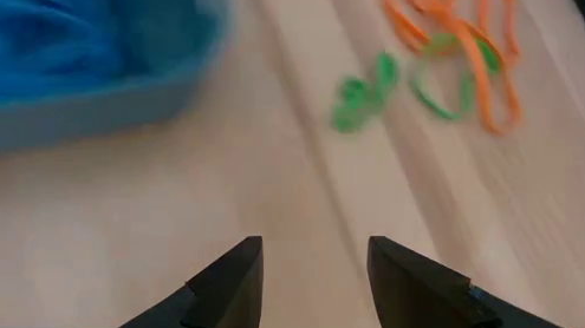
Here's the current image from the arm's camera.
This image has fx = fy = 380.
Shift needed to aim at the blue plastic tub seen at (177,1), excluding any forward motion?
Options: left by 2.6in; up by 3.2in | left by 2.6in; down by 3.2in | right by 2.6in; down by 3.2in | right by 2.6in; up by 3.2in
left by 2.6in; up by 3.2in

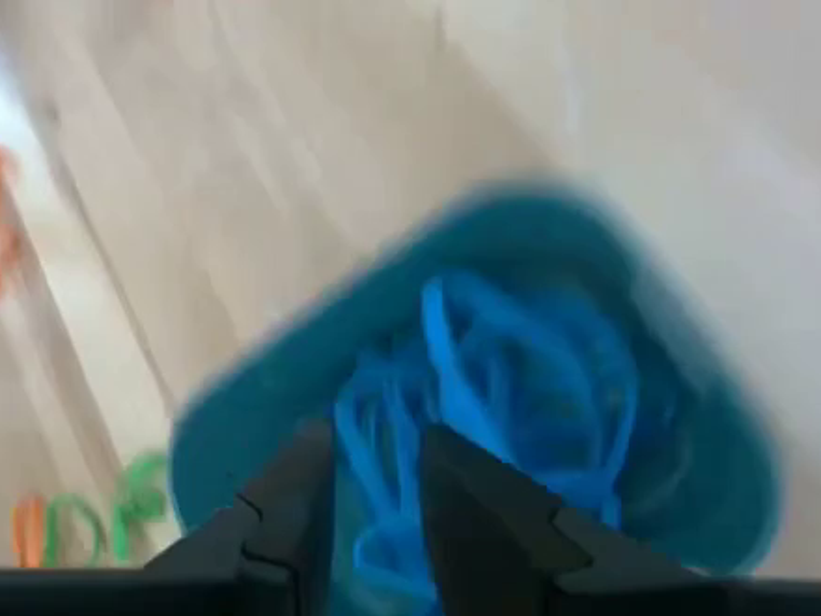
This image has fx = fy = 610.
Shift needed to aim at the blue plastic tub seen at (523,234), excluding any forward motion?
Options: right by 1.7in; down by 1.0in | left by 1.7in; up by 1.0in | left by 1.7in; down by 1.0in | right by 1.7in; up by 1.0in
right by 1.7in; up by 1.0in

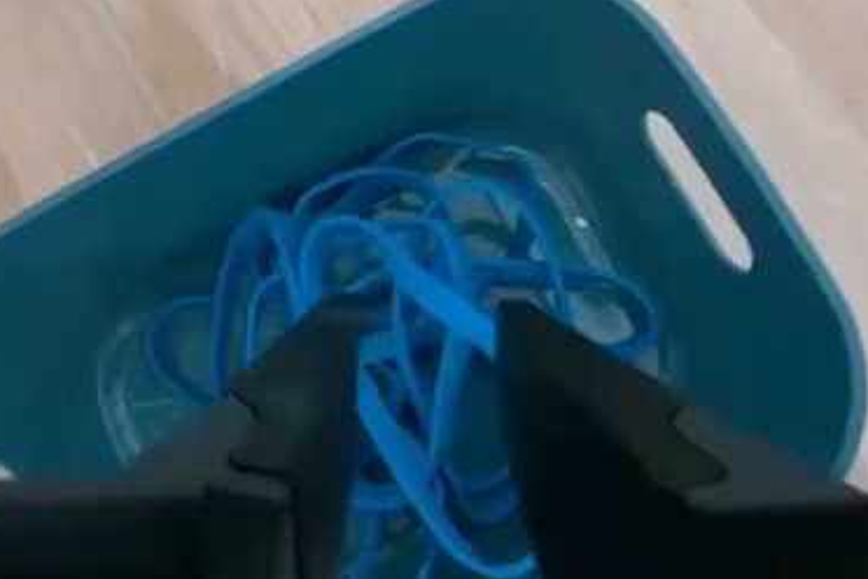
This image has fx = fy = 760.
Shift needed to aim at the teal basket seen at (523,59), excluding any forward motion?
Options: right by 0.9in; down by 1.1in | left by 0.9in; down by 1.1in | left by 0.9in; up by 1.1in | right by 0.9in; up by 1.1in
right by 0.9in; up by 1.1in

